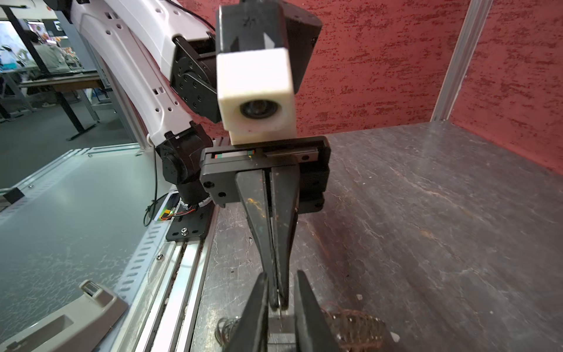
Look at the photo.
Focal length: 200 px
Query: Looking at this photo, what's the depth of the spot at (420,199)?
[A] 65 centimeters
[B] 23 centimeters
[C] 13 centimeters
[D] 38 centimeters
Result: D
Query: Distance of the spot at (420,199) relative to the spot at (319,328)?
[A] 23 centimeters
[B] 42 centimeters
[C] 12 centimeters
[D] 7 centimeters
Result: B
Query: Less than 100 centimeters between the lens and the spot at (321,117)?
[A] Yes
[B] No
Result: A
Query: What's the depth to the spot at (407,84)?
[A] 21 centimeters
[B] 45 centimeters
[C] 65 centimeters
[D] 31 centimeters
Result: C
